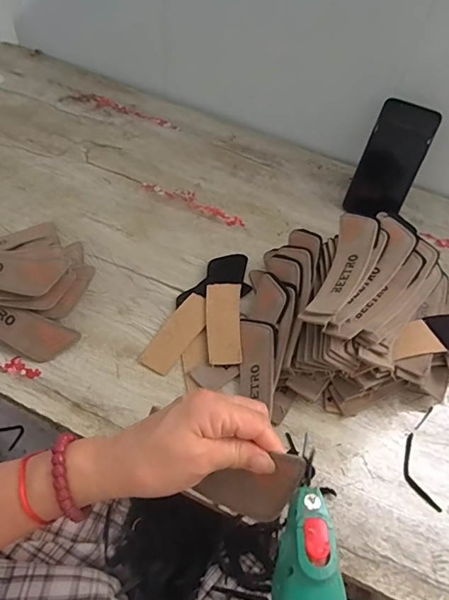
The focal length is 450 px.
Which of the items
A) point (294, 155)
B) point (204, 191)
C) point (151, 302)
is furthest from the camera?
point (294, 155)

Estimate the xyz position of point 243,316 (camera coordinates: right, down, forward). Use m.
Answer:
(0.024, 0.021, 0.563)

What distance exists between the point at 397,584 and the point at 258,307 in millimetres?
310

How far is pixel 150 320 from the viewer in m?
0.556

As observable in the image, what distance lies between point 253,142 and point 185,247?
0.294m

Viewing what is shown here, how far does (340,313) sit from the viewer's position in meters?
0.471

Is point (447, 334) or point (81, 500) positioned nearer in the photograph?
point (81, 500)

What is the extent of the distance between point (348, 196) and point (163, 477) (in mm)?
561

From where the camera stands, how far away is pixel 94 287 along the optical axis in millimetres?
580

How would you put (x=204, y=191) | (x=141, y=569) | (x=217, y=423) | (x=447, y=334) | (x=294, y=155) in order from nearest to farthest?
(x=217, y=423), (x=141, y=569), (x=447, y=334), (x=204, y=191), (x=294, y=155)

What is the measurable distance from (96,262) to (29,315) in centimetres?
12.5

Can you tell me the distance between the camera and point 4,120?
2.582 ft

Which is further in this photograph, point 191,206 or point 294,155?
point 294,155

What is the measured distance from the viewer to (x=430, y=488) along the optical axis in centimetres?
46.6

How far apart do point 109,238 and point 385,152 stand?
427 mm

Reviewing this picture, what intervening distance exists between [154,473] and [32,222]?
47.4cm

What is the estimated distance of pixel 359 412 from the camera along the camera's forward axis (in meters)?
0.508

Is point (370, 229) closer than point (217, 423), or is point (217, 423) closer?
point (217, 423)

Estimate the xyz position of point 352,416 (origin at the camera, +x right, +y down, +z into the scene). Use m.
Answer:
(0.142, 0.130, 0.505)

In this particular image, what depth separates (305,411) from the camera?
19.83 inches

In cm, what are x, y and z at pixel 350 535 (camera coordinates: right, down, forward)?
(11.9, 22.4, 43.1)

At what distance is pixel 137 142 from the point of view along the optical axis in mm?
783

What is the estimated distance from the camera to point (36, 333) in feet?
1.685
